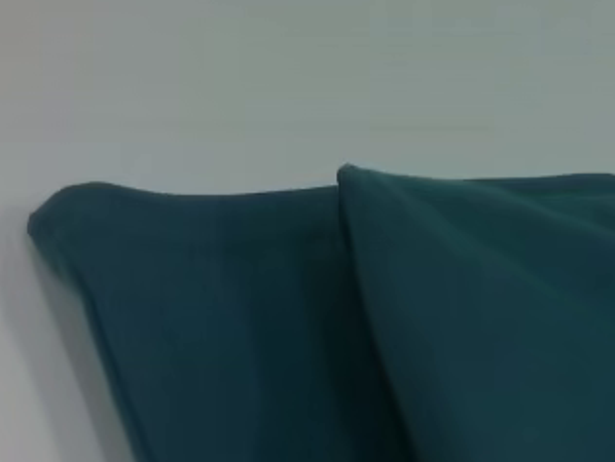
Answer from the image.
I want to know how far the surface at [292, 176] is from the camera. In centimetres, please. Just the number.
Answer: 35.3
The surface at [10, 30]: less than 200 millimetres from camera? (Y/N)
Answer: N
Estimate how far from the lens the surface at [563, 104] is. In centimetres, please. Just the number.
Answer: 42.7
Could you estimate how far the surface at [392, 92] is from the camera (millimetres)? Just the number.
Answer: 406
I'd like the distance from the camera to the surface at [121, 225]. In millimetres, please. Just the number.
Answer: 316
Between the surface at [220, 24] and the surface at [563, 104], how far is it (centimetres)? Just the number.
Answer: 12.6
